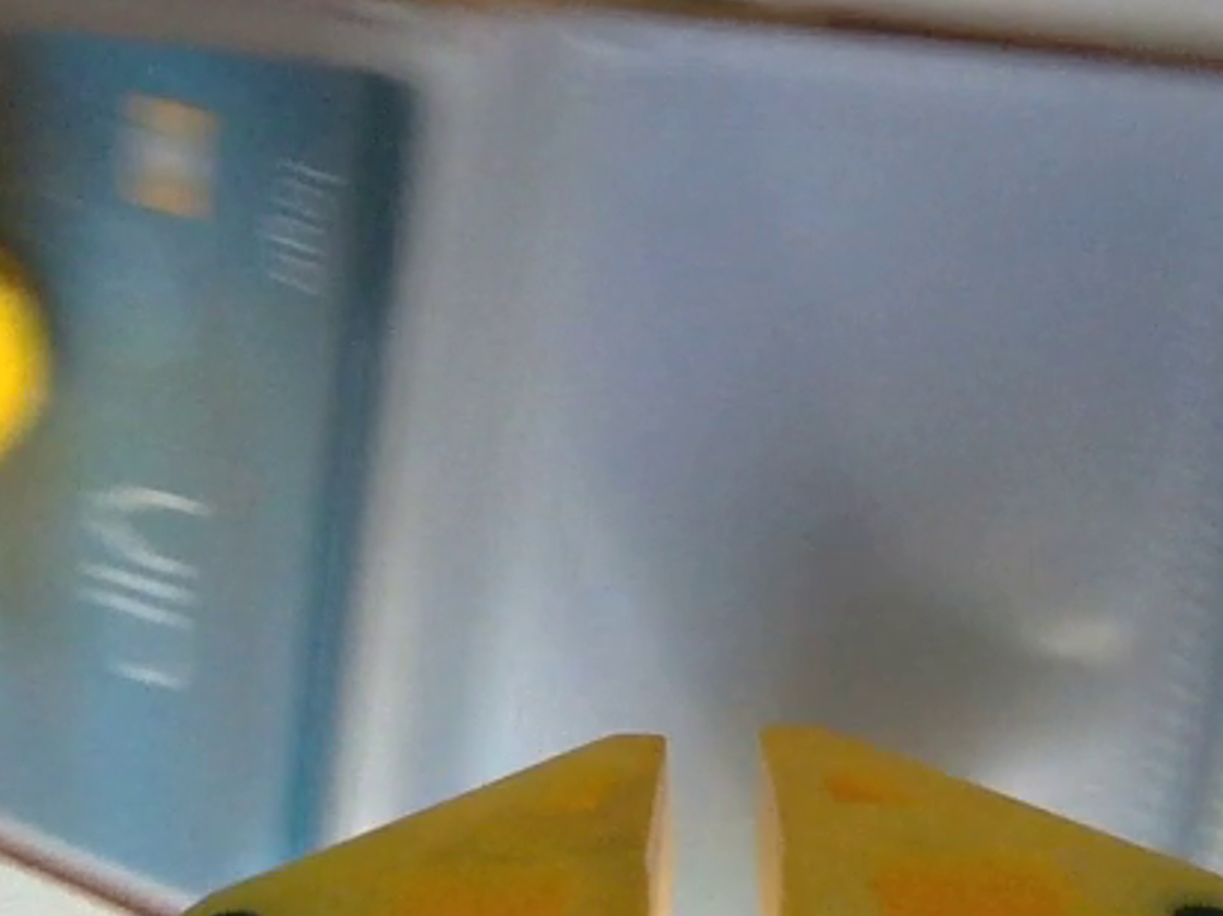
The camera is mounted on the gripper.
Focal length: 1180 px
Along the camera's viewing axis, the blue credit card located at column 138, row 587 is 11.9 centimetres out.
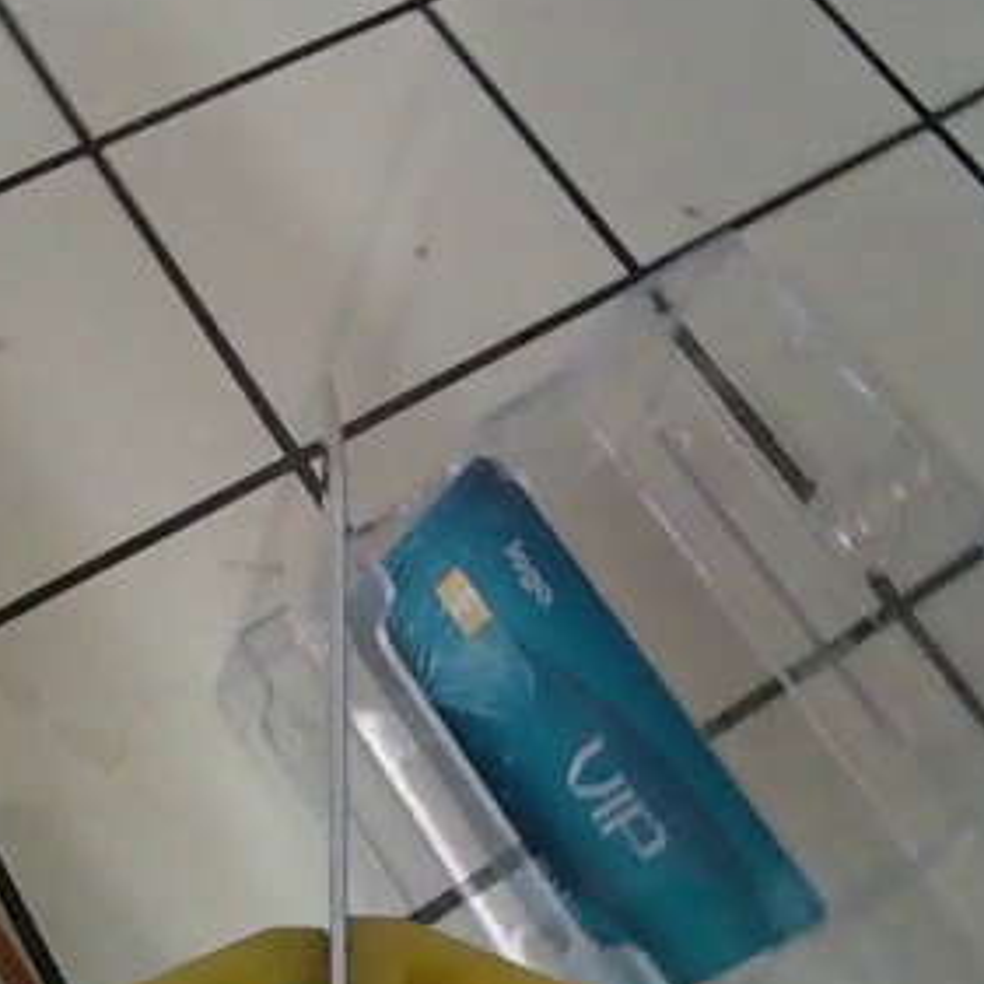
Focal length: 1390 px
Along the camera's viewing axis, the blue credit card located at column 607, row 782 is 23.3 centimetres out.
